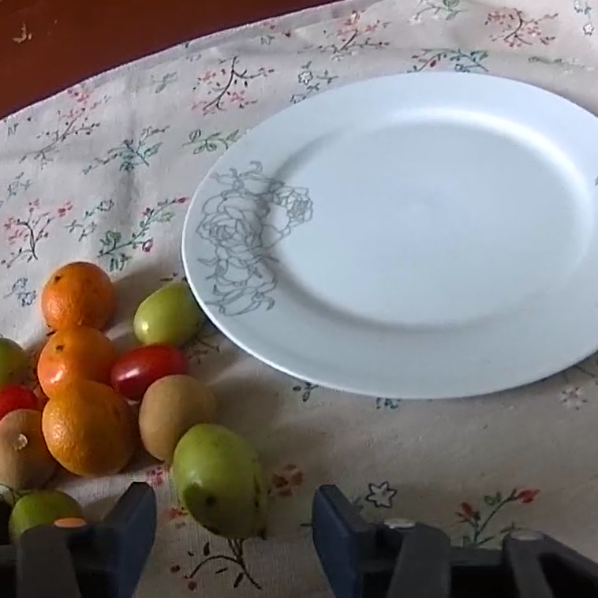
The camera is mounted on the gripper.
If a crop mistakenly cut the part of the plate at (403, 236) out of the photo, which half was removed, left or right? right
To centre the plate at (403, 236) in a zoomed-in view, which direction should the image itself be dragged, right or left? left
